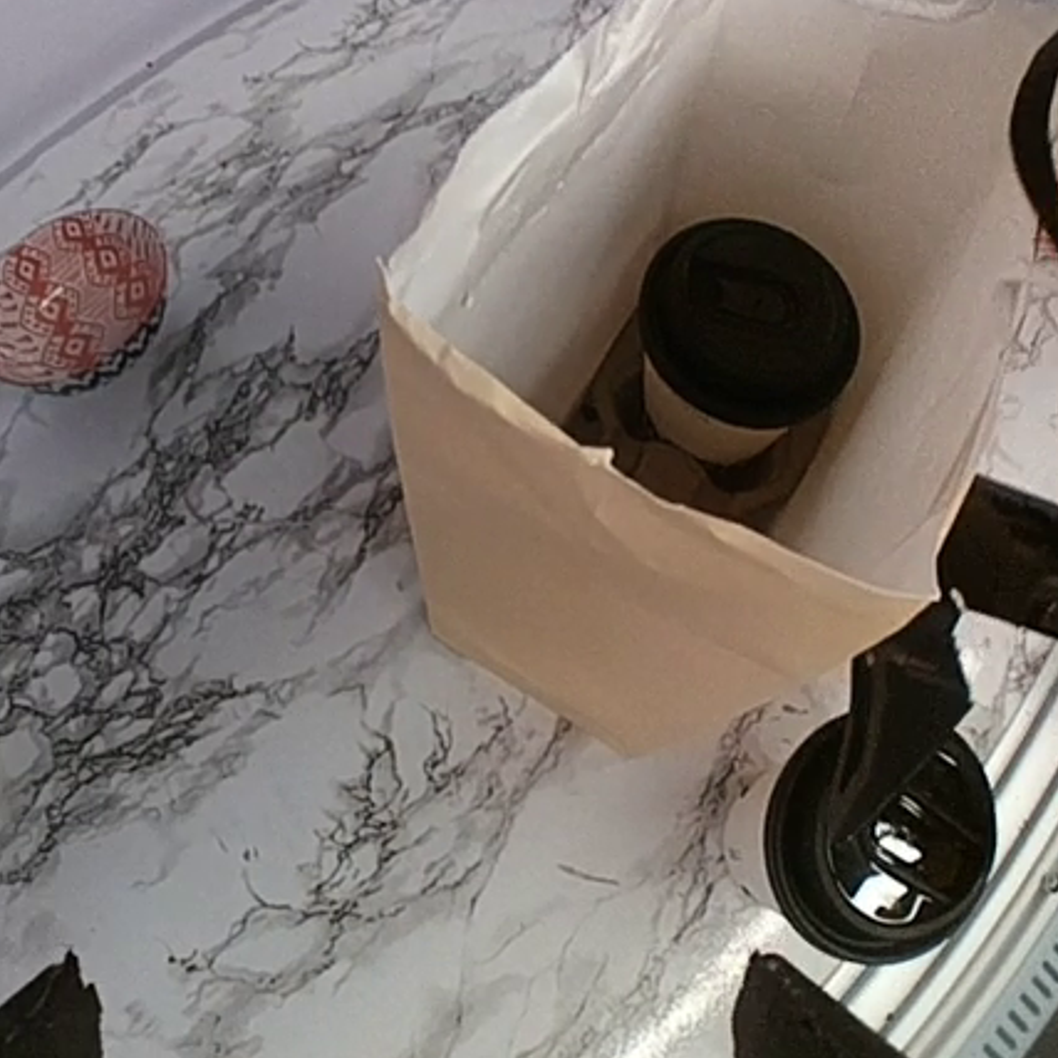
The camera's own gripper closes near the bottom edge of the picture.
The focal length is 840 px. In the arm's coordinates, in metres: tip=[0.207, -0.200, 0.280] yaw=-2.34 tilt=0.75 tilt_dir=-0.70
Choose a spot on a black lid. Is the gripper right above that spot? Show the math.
Black lid: at (747, 310)
Where the gripper would land: (455, 895)
Gap right in the picture: about 0.116 m
Gap up in the picture: about 0.203 m
Picture right, in the arm's axes = (cos(yaw), sin(yaw)) = (cos(-2.34), sin(-2.34)) = (-0.696, -0.718)
Picture up, in the arm's axes = (-sin(yaw), cos(yaw)) = (0.718, -0.696)
Move = gap right * picture right + gap up * picture up = 0.116 * (-0.696, -0.718) + 0.203 * (0.718, -0.696) = (0.065, -0.225) m
Target = tip + move = (0.207, -0.200) + (0.065, -0.225) = (0.272, -0.425) m
Distance to move = sqrt(0.065^2 + (-0.225)^2) = 0.234 m
Lined up (within 0.02 m)? 0.234 >= 0.02, so no
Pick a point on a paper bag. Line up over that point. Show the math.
Paper bag: at (841, 117)
Where the gripper would land: (455, 895)
Gap right in the picture: about 0.157 m
Gap up in the picture: about 0.262 m
Picture right, in the arm's axes = (cos(yaw), sin(yaw)) = (cos(-2.34), sin(-2.34)) = (-0.696, -0.718)
Picture up, in the arm's axes = (-sin(yaw), cos(yaw)) = (0.718, -0.696)
Move = gap right * picture right + gap up * picture up = 0.157 * (-0.696, -0.718) + 0.262 * (0.718, -0.696) = (0.079, -0.295) m
Target = tip + move = (0.207, -0.200) + (0.079, -0.295) = (0.286, -0.495) m
Distance to move = sqrt(0.079^2 + (-0.295)^2) = 0.305 m
Lined up before the move (within 0.02 m)? 0.305 >= 0.02, so no
